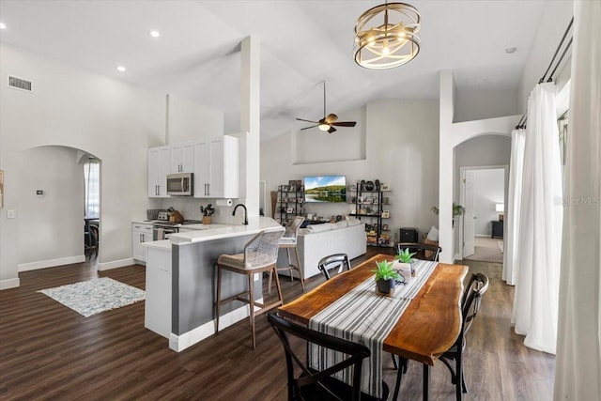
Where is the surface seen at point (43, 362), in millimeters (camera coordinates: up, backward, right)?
(-1391, -2490, -2199)

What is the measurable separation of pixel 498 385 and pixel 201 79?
247 inches

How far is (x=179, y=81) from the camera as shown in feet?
18.9

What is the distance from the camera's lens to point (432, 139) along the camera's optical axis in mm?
7770

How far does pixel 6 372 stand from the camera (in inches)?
92.5

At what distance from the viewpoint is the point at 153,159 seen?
6.05 metres

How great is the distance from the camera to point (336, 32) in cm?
473

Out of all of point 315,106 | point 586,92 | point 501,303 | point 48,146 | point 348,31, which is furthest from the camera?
point 315,106

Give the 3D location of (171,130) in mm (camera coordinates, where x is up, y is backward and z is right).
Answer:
(1541, -6363, -2825)

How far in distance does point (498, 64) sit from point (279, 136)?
6.61 meters

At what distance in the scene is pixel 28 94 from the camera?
4555 millimetres

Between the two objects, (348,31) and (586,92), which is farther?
(348,31)

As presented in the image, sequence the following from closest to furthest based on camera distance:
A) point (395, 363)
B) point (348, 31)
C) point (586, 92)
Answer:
1. point (586, 92)
2. point (395, 363)
3. point (348, 31)

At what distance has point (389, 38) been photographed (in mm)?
2426

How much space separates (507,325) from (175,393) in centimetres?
347

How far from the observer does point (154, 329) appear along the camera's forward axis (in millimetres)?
3035

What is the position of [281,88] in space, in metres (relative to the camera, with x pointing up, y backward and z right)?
(2.63, -6.85, -0.45)

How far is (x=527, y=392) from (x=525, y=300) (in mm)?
1264

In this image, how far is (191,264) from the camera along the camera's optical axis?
282 cm

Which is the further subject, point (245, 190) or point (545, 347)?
point (245, 190)

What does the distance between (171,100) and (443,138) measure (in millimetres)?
5764

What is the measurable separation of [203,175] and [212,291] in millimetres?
2569

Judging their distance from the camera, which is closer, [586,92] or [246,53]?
[586,92]
